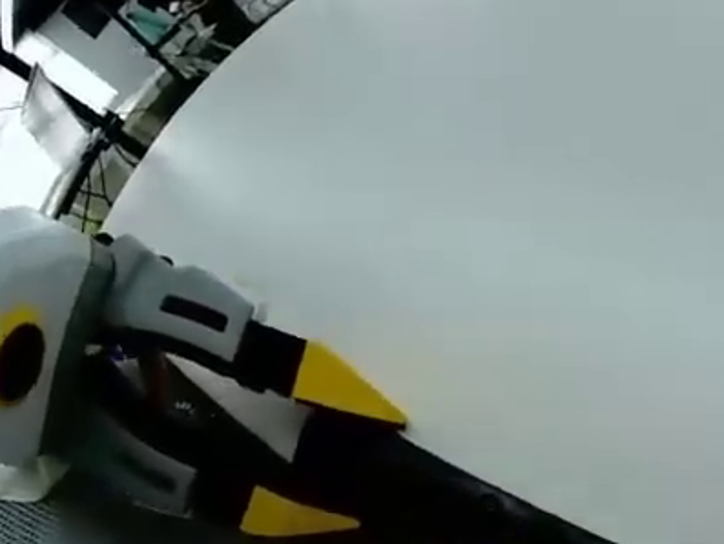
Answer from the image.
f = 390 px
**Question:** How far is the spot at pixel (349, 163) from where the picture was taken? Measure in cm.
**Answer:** Roughly 24.8 cm.

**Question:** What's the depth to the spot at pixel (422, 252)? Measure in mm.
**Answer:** Roughly 181 mm.

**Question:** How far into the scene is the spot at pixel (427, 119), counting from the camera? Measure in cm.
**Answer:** Roughly 23.2 cm.

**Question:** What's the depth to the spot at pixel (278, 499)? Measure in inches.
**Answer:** Roughly 4.7 in.

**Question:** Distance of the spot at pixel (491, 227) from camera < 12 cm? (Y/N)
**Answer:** N.

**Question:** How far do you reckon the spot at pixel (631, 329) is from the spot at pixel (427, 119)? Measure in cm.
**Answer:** Roughly 17.6 cm.

